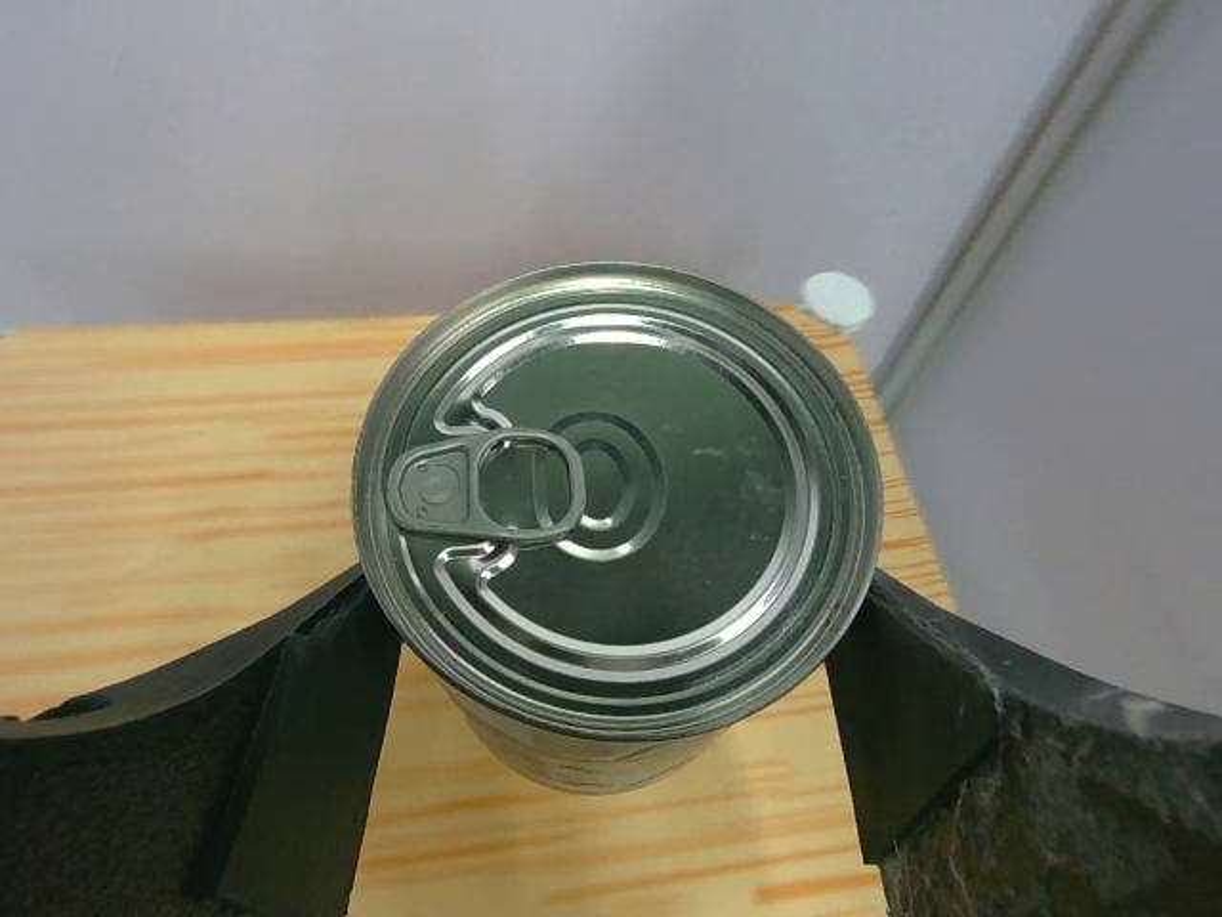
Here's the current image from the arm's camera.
[request] A puck slides from the white knob horizontally toward the left border of the image. Will it go over the image's central vertical line?
[reply] yes
[request] If I flick the white knob sideways toward whichever left-or-right border of the image is farthest, does it go right or left?
[reply] left
